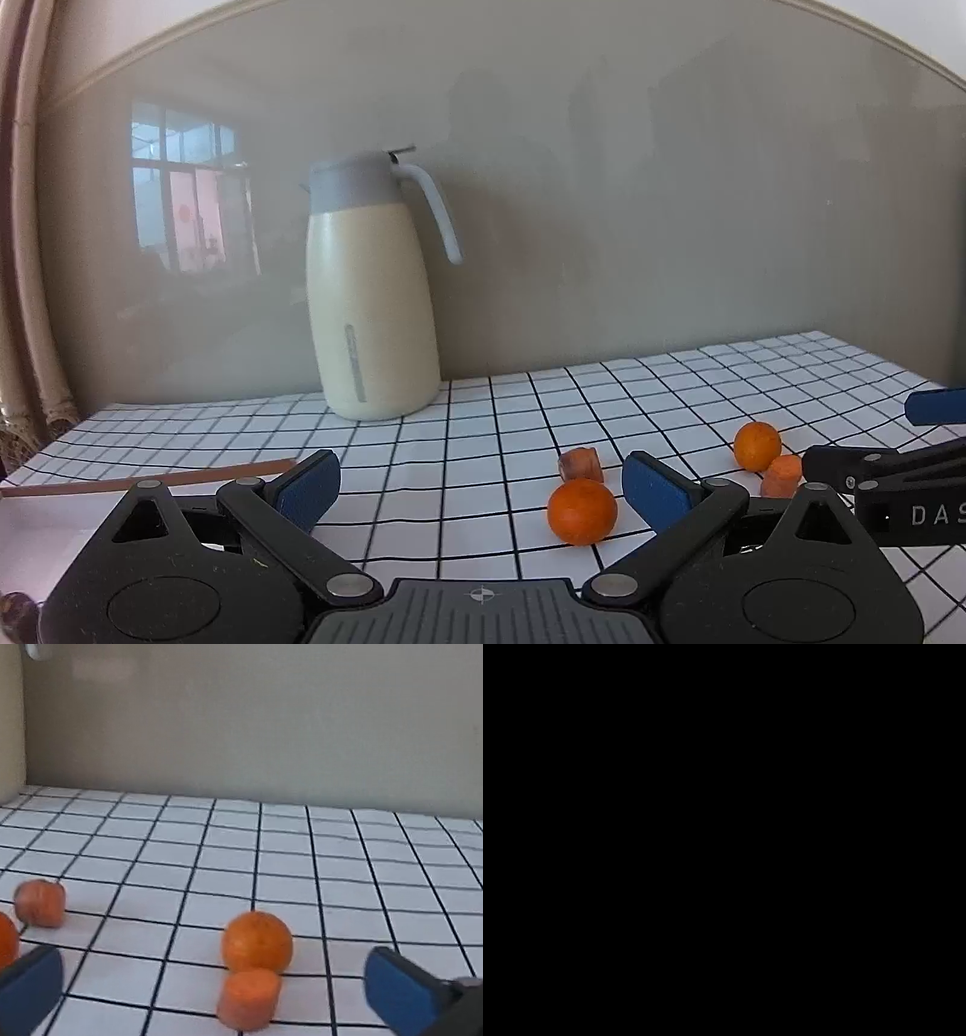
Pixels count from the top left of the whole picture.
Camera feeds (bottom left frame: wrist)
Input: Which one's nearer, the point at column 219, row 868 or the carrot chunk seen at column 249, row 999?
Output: carrot chunk seen at column 249, row 999
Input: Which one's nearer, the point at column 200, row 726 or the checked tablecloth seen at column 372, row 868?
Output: checked tablecloth seen at column 372, row 868
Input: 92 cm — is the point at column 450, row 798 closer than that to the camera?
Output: yes
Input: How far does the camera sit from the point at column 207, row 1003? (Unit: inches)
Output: 10.7
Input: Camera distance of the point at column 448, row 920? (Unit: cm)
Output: 36.0
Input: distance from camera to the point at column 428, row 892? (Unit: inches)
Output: 15.7
